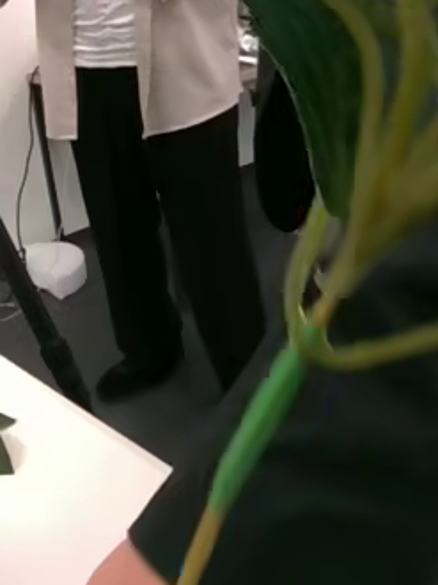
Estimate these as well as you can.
### What's the distance to the spot at (156, 270) from the camera position? No need to be exact.
around 1.8 m

### Q: distance between the spot at (93, 538) and the spot at (9, 305)? No need to be exact.
around 1.9 m

### Estimate the camera's range to the spot at (9, 305). No need to be exact.
around 2.4 m

### The spot at (55, 474): less than 1 m from camera?
yes

### Measure the spot at (156, 270) to the spot at (13, 137), straight line. No need to be exact.
around 1.0 m

### What depth does the camera see the spot at (78, 61) at? No need to be exact.
around 1.4 m

